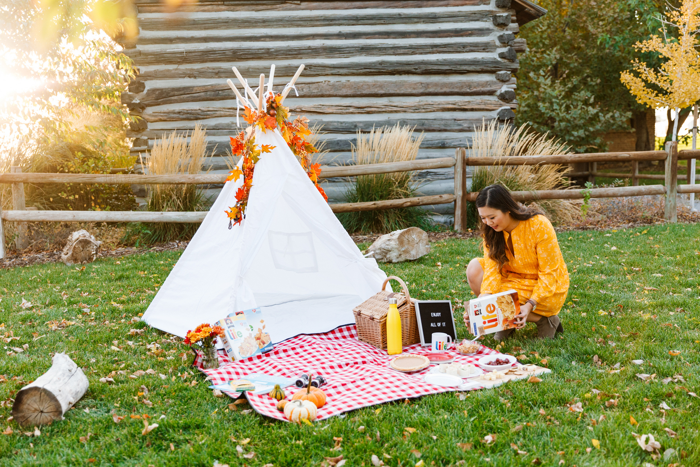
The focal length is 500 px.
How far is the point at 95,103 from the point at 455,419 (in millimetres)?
7429

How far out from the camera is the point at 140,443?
221 centimetres

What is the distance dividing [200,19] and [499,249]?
6.71 meters

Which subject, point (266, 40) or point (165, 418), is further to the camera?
point (266, 40)

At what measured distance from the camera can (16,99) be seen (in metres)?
6.82

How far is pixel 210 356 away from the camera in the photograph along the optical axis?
3.04m

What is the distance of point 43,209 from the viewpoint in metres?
7.59

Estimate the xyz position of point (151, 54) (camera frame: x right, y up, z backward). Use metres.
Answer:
(-3.13, 2.81, -7.89)

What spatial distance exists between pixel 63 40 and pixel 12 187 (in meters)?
2.37

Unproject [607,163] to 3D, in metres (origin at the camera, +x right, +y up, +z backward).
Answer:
(9.33, 2.54, -18.16)

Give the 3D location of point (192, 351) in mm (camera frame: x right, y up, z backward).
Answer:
(-1033, -776, -3293)

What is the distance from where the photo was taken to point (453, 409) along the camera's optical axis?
2.39m

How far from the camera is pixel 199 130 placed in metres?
7.45

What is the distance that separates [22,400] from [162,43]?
694 cm

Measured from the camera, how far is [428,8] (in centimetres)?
805

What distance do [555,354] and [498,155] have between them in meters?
4.69

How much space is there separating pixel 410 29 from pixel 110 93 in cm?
491

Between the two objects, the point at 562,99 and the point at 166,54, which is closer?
the point at 166,54

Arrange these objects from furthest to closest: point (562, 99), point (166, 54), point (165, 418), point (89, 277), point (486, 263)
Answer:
point (562, 99) > point (166, 54) > point (89, 277) > point (486, 263) > point (165, 418)

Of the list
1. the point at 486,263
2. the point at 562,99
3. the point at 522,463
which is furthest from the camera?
the point at 562,99

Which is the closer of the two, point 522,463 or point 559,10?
point 522,463

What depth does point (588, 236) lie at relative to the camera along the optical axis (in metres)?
6.35

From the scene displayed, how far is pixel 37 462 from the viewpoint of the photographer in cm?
205
